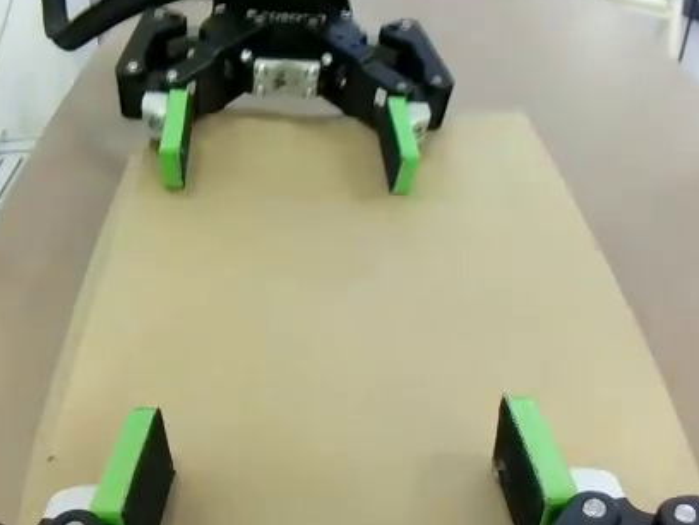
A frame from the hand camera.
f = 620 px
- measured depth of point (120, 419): 0.147 meters
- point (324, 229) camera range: 0.226 meters
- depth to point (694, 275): 0.327 meters
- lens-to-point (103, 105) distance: 0.491 meters
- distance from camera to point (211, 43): 0.267 meters
